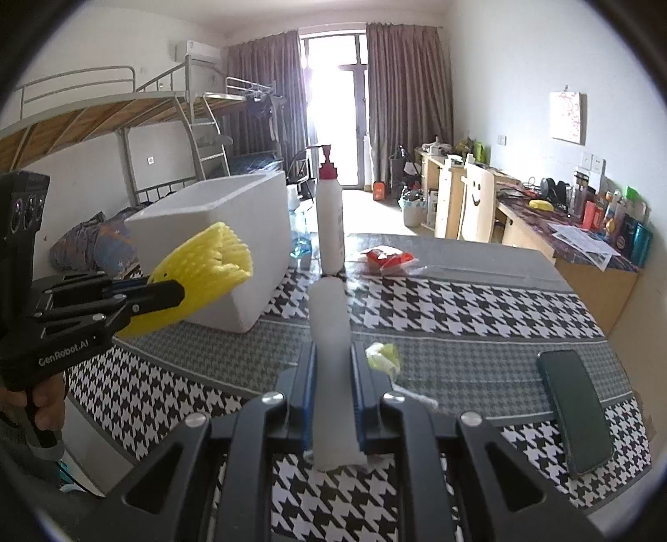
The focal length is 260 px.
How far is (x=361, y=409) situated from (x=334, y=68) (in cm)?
413.4

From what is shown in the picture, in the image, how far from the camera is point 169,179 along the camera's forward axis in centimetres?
238.9

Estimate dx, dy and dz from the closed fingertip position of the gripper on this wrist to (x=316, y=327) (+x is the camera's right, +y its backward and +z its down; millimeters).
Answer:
(-10, 0, -14)

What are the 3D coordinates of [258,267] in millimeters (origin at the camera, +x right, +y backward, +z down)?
(-93, -305, -20)

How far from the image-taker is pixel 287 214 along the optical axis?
1.228ft

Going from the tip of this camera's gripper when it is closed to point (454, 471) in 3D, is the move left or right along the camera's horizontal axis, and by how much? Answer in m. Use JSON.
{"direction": "right", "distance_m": 0.032}

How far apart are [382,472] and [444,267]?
334 millimetres

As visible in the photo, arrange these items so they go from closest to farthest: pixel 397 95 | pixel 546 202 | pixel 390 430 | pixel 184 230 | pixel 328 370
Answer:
pixel 390 430 < pixel 328 370 < pixel 184 230 < pixel 546 202 < pixel 397 95

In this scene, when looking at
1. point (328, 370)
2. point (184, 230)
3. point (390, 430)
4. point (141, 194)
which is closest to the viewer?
point (390, 430)

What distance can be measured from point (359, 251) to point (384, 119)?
3.36 metres

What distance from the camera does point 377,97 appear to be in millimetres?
2777

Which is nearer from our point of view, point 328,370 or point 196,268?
point 328,370

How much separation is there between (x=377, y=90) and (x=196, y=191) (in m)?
3.53

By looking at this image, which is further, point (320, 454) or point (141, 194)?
point (141, 194)

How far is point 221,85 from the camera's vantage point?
2.78 m

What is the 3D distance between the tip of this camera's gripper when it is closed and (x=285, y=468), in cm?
12.2

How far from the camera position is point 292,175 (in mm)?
3027

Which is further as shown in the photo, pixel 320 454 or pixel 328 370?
pixel 328 370

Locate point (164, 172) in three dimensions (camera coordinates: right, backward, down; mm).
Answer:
(-1962, -2269, -1293)

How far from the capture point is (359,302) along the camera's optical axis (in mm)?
338

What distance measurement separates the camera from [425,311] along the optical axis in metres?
0.31

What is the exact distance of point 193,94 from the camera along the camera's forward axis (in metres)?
1.36

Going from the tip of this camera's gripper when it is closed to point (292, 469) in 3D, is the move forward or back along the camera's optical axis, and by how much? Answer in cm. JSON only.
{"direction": "forward", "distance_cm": 3.3}

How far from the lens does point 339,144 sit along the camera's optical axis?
3393 millimetres

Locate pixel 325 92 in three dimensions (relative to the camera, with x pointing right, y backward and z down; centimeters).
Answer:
(-12.6, -295.9, -279.7)

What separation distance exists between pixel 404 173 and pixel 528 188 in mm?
2056

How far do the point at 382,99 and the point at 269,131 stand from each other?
1702 millimetres
